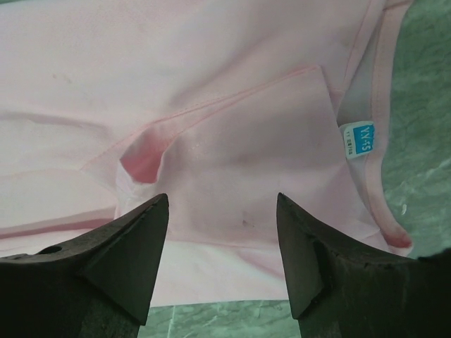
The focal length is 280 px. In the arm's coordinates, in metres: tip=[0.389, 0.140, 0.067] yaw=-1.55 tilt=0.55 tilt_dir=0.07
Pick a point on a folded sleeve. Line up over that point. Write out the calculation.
Folded sleeve: pixel (239, 162)
Where the gripper would land: (226, 170)
Gap right in the image ≈ 0.010 m
Gap up in the image ≈ 0.006 m
Image right, in the arm's axes = (cos(yaw), sin(yaw)) = (cos(-1.55), sin(-1.55)) = (0.021, -1.000)
Image up, in the arm's axes = (-sin(yaw), cos(yaw)) = (1.000, 0.021)
Move = gap right * image right + gap up * image up = 0.010 * (0.021, -1.000) + 0.006 * (1.000, 0.021) = (0.006, -0.010) m
New position = tip + move = (0.389, 0.140) + (0.006, -0.010) = (0.395, 0.130) m
Distance to move = sqrt(0.006^2 + (-0.010)^2) = 0.012 m
Already lined up (within 0.02 m)? 0.012 < 0.02, so yes
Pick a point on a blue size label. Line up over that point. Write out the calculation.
Blue size label: pixel (361, 139)
Where the gripper would land: (226, 170)
Gap right in the image ≈ 0.092 m
Gap up in the image ≈ 0.023 m
Image right, in the arm's axes = (cos(yaw), sin(yaw)) = (cos(-1.55), sin(-1.55)) = (0.021, -1.000)
Image up, in the arm's axes = (-sin(yaw), cos(yaw)) = (1.000, 0.021)
Move = gap right * image right + gap up * image up = 0.092 * (0.021, -1.000) + 0.023 * (1.000, 0.021) = (0.025, -0.092) m
New position = tip + move = (0.389, 0.140) + (0.025, -0.092) = (0.414, 0.048) m
Distance to move = sqrt(0.025^2 + (-0.092)^2) = 0.095 m
Already lined up (within 0.02 m)? 0.095 >= 0.02, so no
